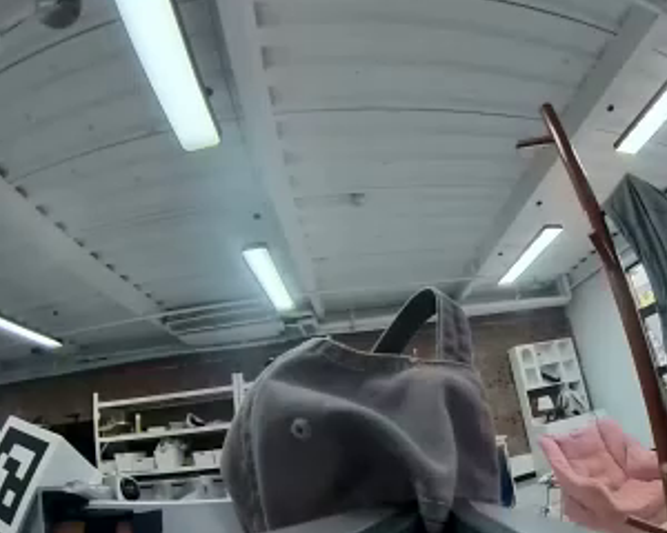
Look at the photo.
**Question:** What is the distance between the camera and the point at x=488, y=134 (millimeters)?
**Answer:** 2171

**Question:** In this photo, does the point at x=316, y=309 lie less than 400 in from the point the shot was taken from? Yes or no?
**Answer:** yes

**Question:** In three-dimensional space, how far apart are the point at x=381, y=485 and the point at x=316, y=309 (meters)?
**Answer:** 4.106

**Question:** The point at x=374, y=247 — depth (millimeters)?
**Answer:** 3465

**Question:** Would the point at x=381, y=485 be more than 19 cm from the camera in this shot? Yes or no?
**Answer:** no

